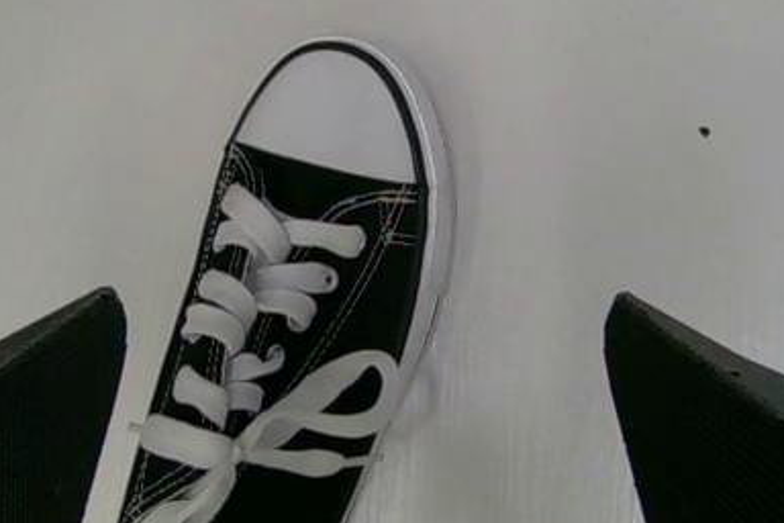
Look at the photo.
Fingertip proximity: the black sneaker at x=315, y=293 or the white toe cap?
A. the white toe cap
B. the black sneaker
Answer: B.
